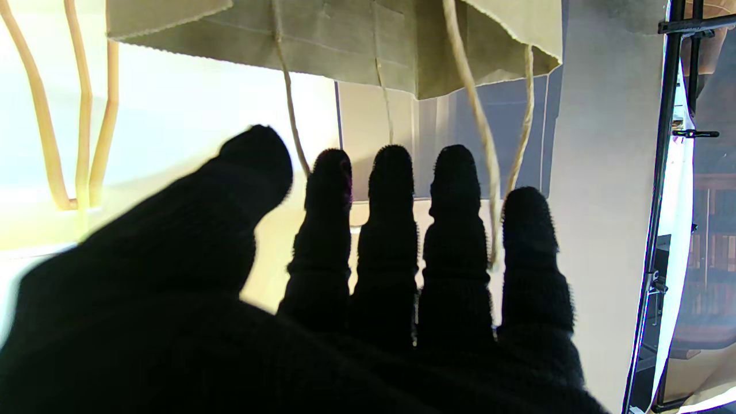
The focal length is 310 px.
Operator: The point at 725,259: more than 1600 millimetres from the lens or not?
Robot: no
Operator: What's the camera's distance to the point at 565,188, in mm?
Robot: The estimated depth of the point at 565,188 from the camera is 534 millimetres.
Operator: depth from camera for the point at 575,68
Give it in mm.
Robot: In camera coordinates, the point at 575,68 has a depth of 505 millimetres.
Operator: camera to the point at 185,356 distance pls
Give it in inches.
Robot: From the lens, the point at 185,356 is about 1.9 inches away.
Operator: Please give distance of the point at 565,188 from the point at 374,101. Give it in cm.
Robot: In the real scene, the point at 565,188 and the point at 374,101 are separated by 36.1 centimetres, point to point.
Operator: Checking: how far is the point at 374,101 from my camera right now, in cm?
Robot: Along the camera's viewing axis, the point at 374,101 is 43.9 centimetres out.
